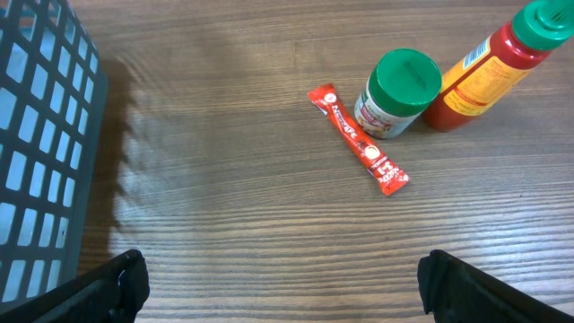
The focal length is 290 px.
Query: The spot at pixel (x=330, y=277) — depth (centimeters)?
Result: 30.2
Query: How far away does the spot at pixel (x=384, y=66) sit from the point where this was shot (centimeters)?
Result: 28.5
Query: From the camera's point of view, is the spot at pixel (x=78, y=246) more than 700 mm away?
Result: no
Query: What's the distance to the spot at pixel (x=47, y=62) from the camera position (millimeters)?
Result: 237
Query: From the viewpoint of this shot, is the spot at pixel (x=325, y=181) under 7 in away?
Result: no
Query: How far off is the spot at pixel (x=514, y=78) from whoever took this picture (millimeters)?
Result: 260
